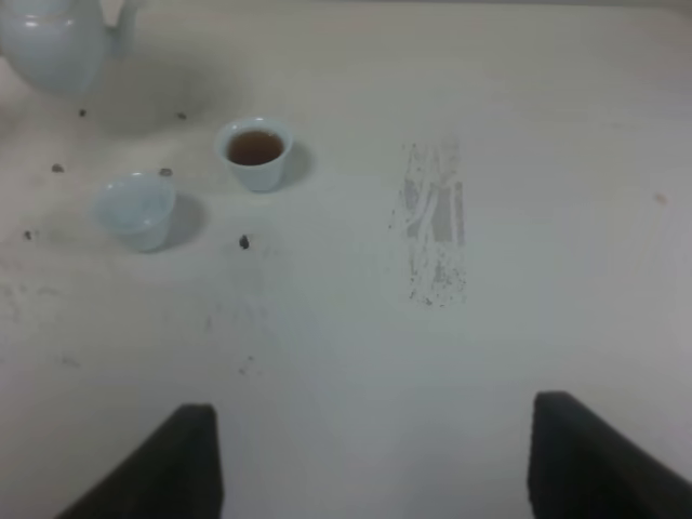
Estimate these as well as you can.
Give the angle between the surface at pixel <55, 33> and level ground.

64°

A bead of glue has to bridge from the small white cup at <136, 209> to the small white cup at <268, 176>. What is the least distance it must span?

0.04 m

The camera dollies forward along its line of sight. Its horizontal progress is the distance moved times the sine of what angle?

39°

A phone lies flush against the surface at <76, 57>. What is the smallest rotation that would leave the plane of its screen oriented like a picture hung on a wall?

2°

